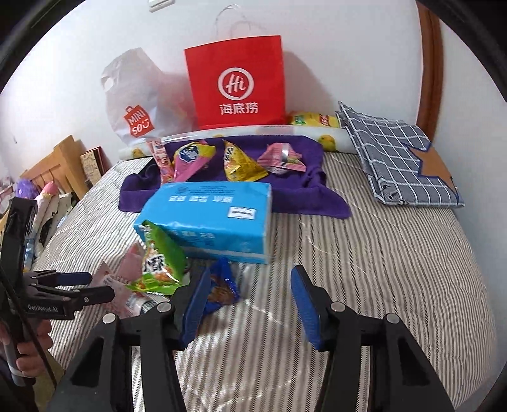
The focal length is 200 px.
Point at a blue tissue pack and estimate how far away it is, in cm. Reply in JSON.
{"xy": [209, 215], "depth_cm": 19.5}
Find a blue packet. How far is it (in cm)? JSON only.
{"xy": [222, 285], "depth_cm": 18.9}
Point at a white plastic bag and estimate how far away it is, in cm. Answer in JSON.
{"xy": [133, 98], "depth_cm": 36.2}
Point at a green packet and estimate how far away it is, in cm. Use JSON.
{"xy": [158, 263], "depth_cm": 15.9}
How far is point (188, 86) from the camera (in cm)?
46.8
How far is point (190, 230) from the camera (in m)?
0.19
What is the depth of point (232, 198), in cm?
21.0
